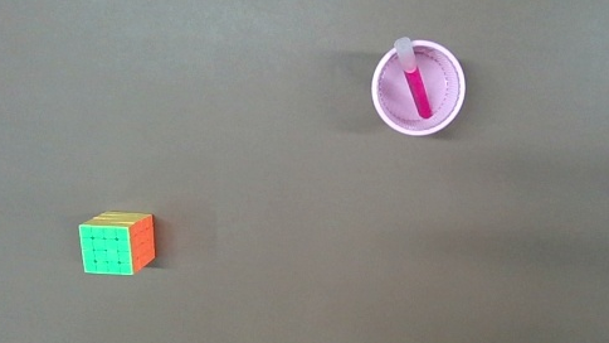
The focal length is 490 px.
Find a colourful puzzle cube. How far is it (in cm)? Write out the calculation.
Pixel: (118, 245)
Endpoints: (117, 212), (117, 274)
Size in the image = 274 - 212 = 62 px
True size ≈ 7.7 cm
Depth = focal length × true size / size in the image = 490 × 7.7 / 62 = 60.9 cm
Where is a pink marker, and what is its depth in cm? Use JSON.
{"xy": [403, 46], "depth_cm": 44.8}
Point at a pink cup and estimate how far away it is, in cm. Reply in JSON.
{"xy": [437, 54], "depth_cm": 49.6}
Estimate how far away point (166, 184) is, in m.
0.601
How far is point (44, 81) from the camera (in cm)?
57.4
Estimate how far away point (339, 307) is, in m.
0.635
